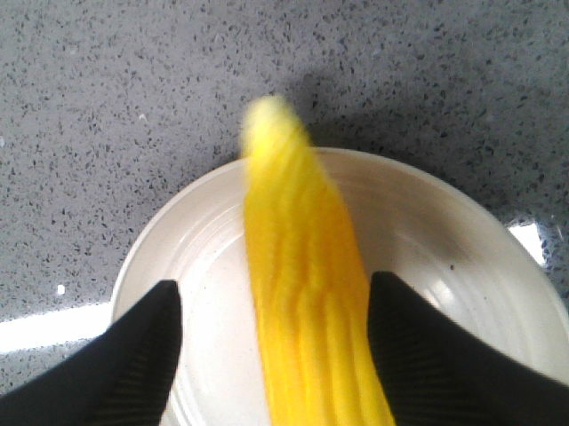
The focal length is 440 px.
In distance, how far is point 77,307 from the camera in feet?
0.830

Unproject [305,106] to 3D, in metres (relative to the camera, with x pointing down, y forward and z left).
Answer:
(-0.040, 0.201, -0.014)

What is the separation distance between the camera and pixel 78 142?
240 millimetres

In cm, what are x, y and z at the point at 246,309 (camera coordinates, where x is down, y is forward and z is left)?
(5.7, 21.4, 1.4)

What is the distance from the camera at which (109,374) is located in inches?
2.81

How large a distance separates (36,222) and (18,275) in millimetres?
37

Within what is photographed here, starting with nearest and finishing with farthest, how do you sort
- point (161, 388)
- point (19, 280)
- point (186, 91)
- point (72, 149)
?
point (161, 388)
point (186, 91)
point (72, 149)
point (19, 280)

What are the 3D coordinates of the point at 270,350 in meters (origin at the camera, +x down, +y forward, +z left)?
(0.057, 0.159, 0.002)

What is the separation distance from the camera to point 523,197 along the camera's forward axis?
0.181 m

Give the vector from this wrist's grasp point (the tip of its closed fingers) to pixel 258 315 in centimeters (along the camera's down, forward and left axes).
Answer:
(1.5, 4.2, 0.7)

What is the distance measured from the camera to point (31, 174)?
253mm

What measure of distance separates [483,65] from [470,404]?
152mm

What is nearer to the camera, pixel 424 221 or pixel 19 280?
pixel 424 221

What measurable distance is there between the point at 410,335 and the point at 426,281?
3.95 inches

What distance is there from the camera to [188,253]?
21.0 centimetres

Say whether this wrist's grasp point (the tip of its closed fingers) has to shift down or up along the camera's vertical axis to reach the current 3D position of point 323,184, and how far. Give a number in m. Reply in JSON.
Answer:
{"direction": "up", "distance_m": 0.033}

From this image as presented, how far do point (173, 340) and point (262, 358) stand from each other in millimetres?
63

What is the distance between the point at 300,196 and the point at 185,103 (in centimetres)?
9.4

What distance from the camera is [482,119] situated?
0.182 m

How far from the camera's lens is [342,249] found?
15.5 centimetres

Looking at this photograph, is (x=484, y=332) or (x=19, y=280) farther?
(x=19, y=280)

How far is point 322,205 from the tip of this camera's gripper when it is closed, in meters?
0.046

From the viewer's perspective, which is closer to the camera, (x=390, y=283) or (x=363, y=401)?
(x=390, y=283)

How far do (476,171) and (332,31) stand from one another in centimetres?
8.7

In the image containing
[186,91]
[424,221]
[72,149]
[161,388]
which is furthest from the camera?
[72,149]

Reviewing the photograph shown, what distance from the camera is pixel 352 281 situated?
0.153 meters

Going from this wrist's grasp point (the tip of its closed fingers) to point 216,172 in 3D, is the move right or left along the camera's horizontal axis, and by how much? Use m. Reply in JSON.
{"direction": "left", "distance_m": 0.026}
